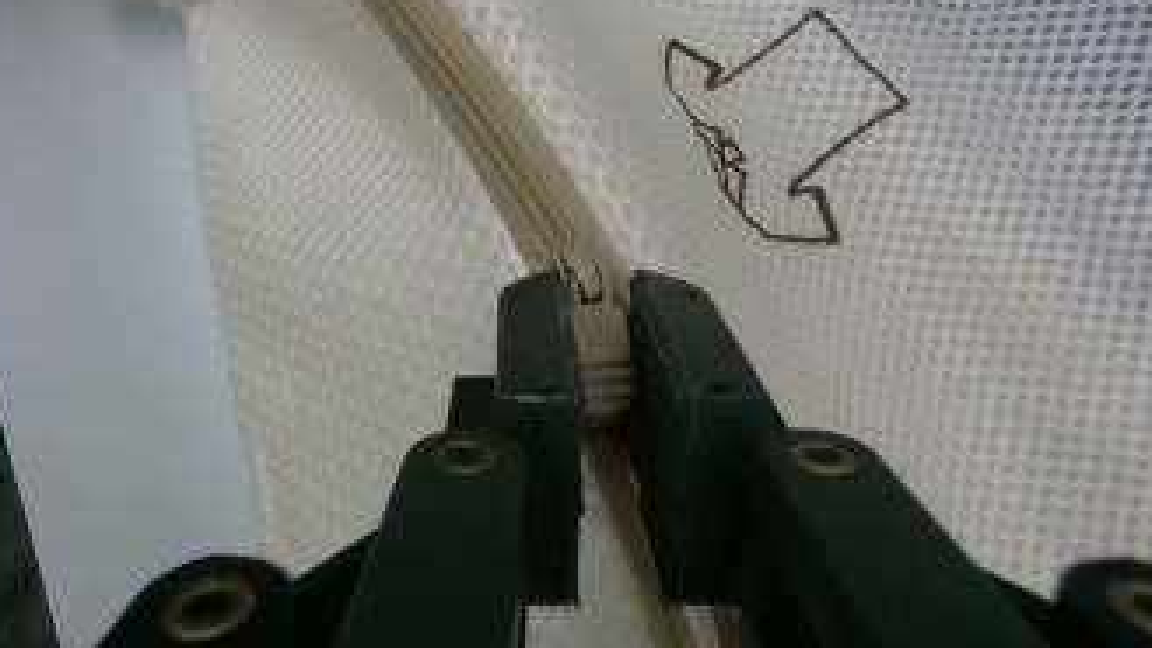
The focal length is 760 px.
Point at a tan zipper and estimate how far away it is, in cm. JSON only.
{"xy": [561, 236], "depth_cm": 9.9}
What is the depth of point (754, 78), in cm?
19.6
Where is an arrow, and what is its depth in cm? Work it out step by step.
Location: (698, 85)
Edge pixels: (719, 174), (851, 43)
Apparent size = √((851 - 719)² + (174 - 43)²) = 186 px
Real size ≈ 4.9 cm
Distance = focal length × real size / apparent size = 760 × 4.9 / 186 = 20.0 cm
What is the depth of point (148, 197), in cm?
20.1
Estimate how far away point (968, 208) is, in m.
0.179
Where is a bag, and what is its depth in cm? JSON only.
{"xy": [870, 96], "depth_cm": 19.0}
